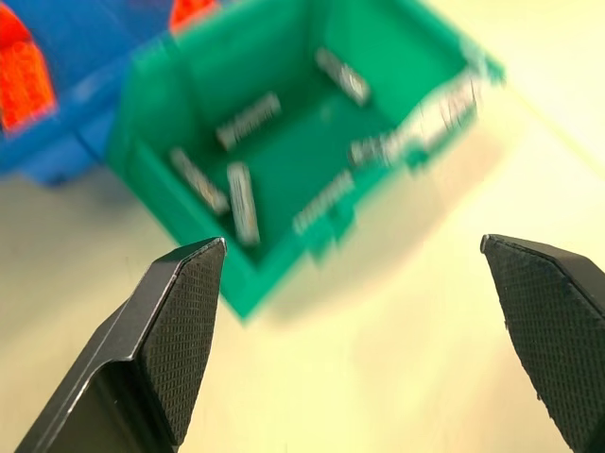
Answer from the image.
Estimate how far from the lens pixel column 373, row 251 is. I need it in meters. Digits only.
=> 0.213
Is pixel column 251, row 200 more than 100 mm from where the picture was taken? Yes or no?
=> Yes.
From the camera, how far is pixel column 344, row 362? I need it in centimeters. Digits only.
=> 19.2
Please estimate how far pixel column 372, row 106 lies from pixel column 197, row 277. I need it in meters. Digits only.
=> 0.208
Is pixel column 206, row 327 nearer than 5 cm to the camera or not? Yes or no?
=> No.
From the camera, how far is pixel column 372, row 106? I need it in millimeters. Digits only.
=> 252
